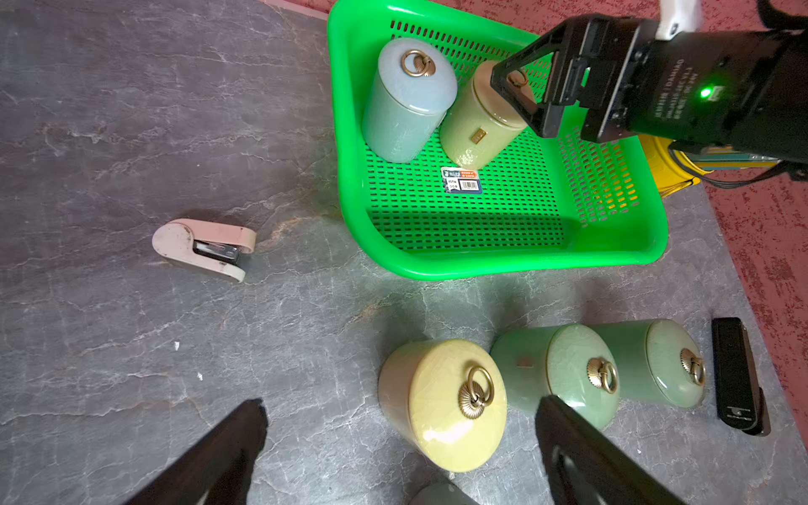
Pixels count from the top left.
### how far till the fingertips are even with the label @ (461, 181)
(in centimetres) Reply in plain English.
Only counting the approach direction, the label @ (461, 181) is forward of the fingertip plane by 29.8 cm.

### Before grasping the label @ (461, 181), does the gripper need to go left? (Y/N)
N

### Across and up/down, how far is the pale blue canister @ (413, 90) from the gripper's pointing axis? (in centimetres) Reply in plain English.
The in-plane displacement from the gripper axis to the pale blue canister @ (413, 90) amounts to 1.2 cm right and 9.3 cm up.

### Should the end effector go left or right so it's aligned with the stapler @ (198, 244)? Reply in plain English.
Aligning the TCP with the stapler @ (198, 244) requires a shift to the left.

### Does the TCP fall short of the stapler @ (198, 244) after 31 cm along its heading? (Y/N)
N

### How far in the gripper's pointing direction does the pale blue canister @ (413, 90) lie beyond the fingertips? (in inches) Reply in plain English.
The axial distance from the jaws to the pale blue canister @ (413, 90) is 8.9 in.

